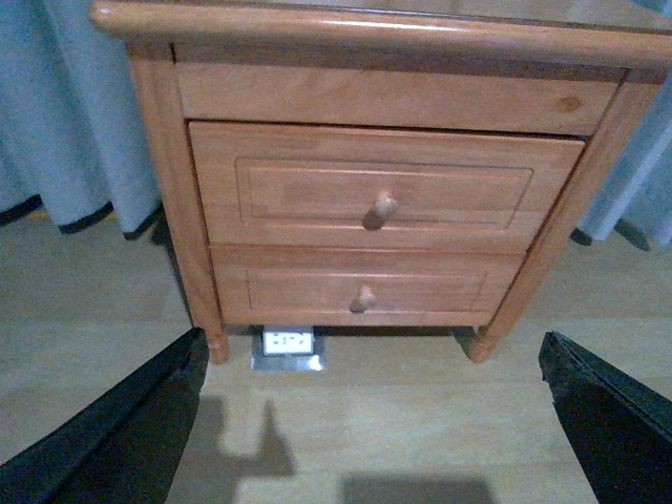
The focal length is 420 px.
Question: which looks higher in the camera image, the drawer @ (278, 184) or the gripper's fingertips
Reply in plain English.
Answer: The drawer @ (278, 184) is higher in the camera image.

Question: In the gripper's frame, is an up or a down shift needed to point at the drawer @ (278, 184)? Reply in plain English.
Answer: It's down in the gripper's frame.

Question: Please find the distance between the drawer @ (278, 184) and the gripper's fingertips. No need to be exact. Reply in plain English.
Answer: About 32 centimetres from the drawer @ (278, 184).

